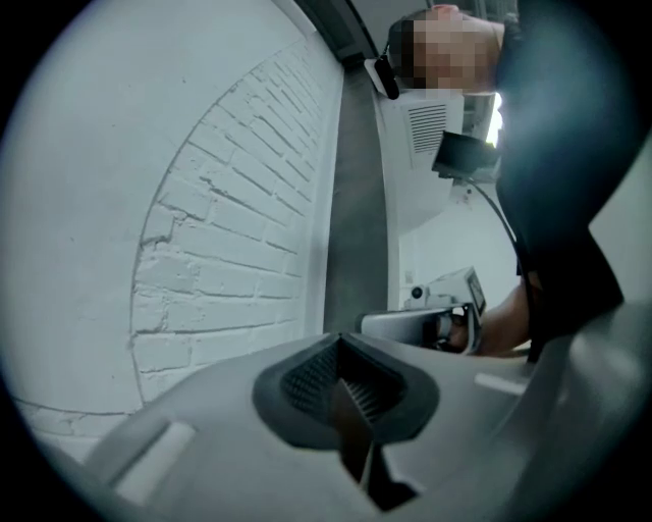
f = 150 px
<question>I'd like the distance from the camera to the spot at pixel (197,327). Answer in millimetres. Tell me briefly.</question>
<answer>About 204mm.</answer>
<question>Find how much deeper the spot at pixel (437,230) is than the spot at pixel (249,323) in this image. Answer in millimetres. Tell me briefly.</question>
<answer>By about 2855mm.</answer>
<question>Estimate how far the spot at pixel (338,267) lies from the spot at pixel (437,230) in the physical scene. Answer in millimetres. Answer in a sentence.</question>
<answer>The distance is about 3728mm.</answer>
